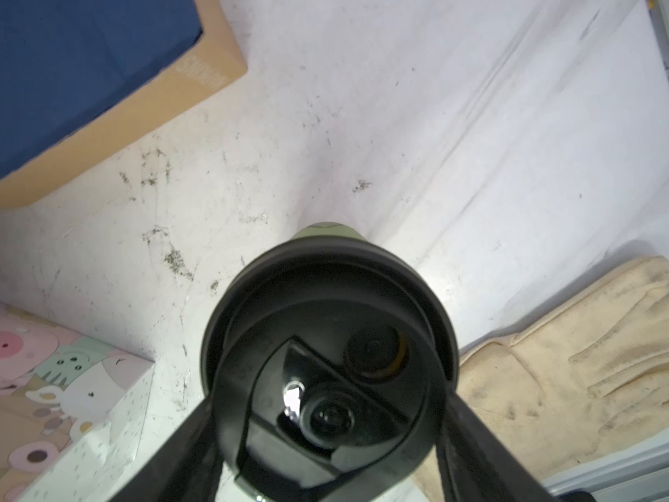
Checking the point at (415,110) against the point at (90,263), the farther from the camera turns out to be the point at (90,263).
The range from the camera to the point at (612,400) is nine inches.
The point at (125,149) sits eight inches from the camera.
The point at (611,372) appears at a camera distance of nine inches.
